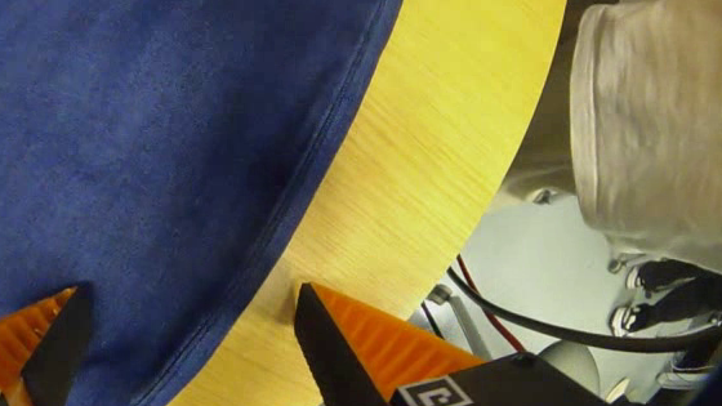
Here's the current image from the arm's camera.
I'd like the distance from the camera to the spot at <142, 259>. Use m. Answer: From the lens, the spot at <142, 259> is about 0.133 metres away.
More than 0.42 metres between the camera and the table near <476, 47>? Answer: nope
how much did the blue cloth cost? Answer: can't tell from a photo
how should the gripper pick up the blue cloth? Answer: pinch it gently by the edge
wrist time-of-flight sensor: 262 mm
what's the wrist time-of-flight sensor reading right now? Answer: the wrist time-of-flight sensor reads 262 mm.
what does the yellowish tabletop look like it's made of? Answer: wood or wood laminate
